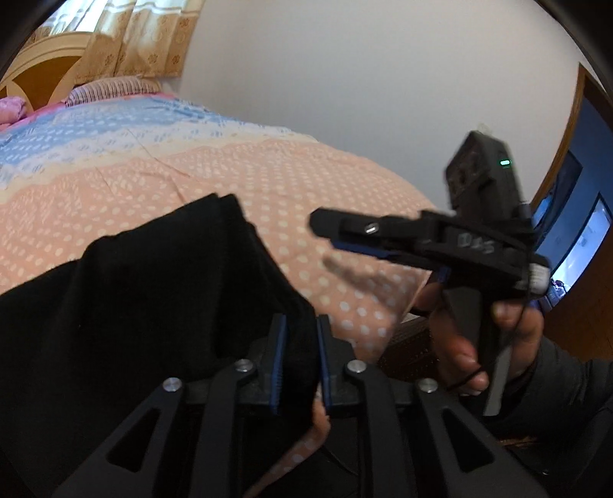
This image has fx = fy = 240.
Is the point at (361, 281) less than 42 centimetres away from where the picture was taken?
yes
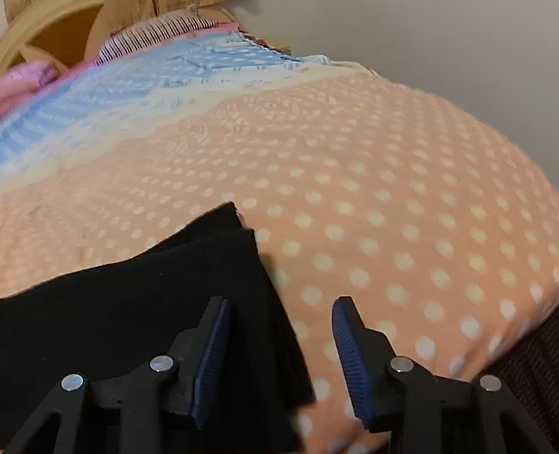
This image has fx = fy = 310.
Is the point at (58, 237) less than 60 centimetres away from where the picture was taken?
yes
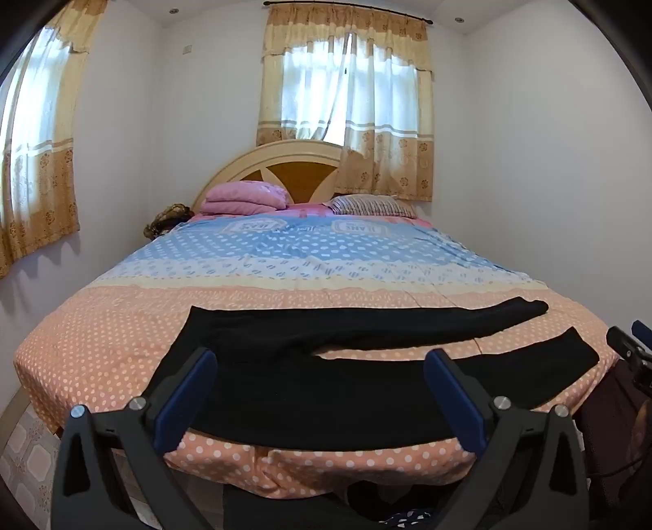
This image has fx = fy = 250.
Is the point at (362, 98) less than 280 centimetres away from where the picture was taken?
yes
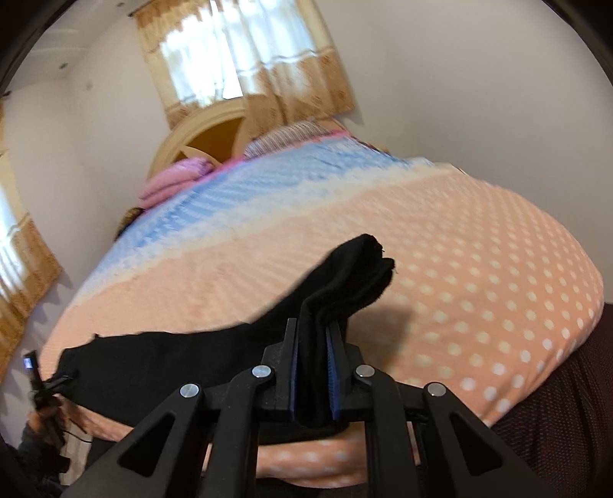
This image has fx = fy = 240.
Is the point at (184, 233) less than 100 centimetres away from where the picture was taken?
yes
